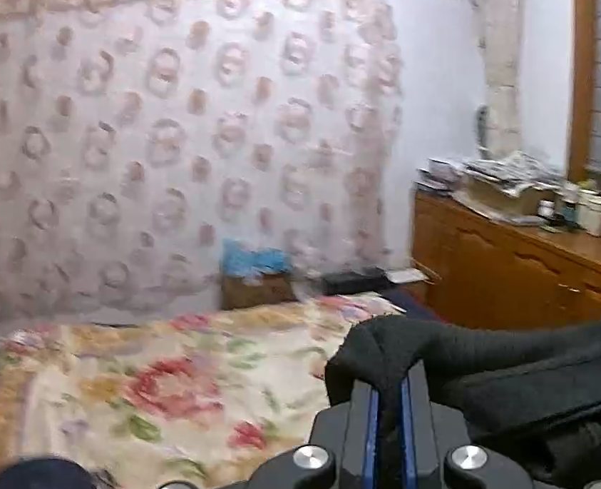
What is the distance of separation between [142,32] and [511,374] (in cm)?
202.1

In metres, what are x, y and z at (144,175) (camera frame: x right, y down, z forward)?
(-0.721, -0.311, 1.896)

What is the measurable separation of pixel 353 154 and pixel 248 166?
52.3 cm

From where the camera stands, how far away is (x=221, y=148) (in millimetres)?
1977

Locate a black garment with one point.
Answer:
(574, 361)

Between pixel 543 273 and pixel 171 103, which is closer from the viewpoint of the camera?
pixel 543 273

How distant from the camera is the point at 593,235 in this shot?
1453mm

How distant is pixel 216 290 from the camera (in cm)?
214.1

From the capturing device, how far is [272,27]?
1.86m

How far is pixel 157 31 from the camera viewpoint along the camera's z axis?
5.656ft

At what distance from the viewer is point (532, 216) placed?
5.363 ft

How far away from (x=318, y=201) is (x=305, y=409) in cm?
130.3

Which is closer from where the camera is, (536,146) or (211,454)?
(211,454)

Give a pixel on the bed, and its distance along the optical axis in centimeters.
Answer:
[167,390], 108.2 centimeters

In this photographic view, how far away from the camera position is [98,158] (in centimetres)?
180.7

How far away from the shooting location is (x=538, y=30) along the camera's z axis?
1.73 meters

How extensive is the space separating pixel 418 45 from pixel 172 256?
5.355 ft

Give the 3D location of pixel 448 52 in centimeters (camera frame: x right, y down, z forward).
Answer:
(76.6, -106.0, 212.9)

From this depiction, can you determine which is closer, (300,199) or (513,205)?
(513,205)
